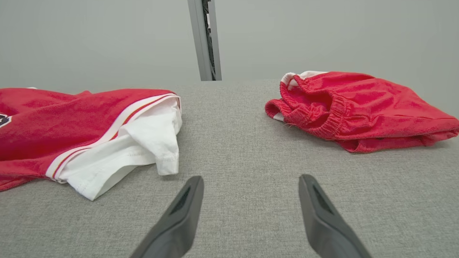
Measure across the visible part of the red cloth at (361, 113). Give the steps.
Real span ~ 18.4 cm
Opposite edges: (280, 86), (440, 140)
Apparent span = sqrt((440 - 280)**2 + (140 - 86)**2) = 169 px
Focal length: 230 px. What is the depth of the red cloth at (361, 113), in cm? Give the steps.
Distance = focal length * real span / apparent span = 230 * 18.4 / 169 = 25.0 cm
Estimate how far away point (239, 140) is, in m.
0.258
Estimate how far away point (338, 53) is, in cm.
57.4
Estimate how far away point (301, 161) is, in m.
0.233
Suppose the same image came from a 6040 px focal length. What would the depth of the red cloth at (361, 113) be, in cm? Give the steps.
Distance = focal length * real span / apparent span = 6040 * 18.4 / 169 = 657.6 cm
